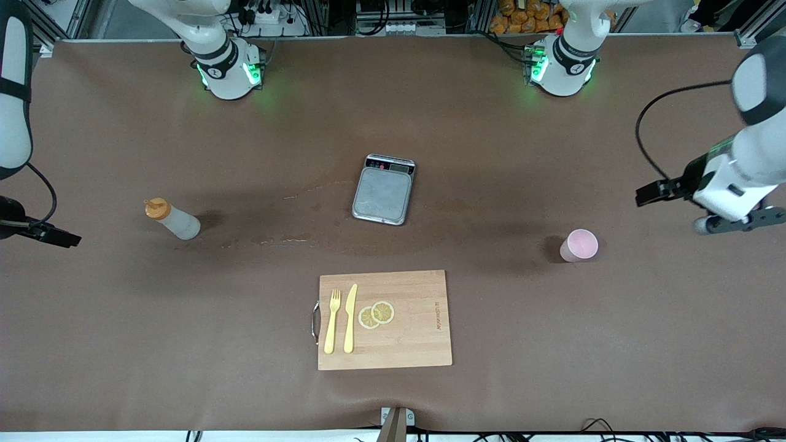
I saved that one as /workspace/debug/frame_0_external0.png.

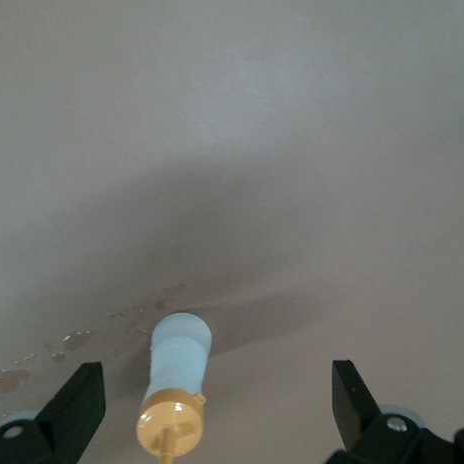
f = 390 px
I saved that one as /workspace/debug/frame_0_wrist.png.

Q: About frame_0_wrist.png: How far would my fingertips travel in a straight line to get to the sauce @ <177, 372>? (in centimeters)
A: 19.4 centimetres from the fingertips.
